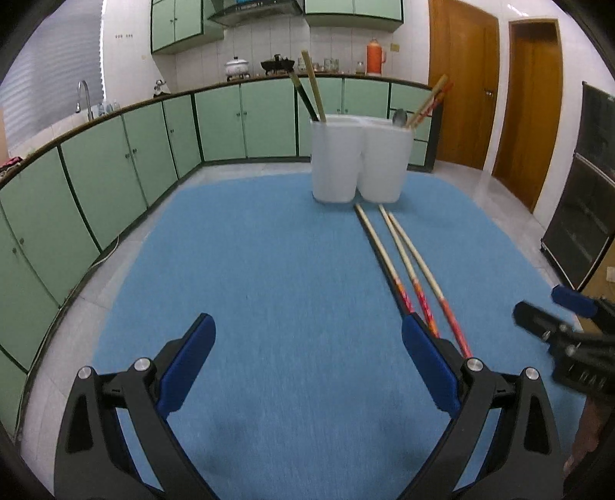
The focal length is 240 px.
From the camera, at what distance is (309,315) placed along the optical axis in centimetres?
20.2

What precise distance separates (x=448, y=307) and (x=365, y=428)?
137 mm

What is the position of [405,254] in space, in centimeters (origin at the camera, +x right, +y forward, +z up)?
(11.1, 25.5, -0.2)

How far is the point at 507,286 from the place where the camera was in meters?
0.21

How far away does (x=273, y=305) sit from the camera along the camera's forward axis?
0.686ft

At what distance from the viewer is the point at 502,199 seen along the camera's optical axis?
5.062ft

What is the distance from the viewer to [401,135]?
0.28 meters

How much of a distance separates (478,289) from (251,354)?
241 millimetres

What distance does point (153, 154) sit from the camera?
129.0 centimetres

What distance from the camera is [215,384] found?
0.15 m

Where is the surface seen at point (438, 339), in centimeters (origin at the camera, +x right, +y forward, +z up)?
(5.3, 8.1, -3.6)

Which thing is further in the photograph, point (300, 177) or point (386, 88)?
point (386, 88)

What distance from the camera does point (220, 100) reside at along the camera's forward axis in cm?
160.9

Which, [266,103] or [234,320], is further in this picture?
[266,103]

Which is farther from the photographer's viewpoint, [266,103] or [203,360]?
[266,103]

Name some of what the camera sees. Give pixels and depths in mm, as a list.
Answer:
- blue table mat (269,269): 245 mm
- white two-cup holder (359,162): 312 mm

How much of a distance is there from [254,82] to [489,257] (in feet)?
6.47

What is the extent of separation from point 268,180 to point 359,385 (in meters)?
0.37
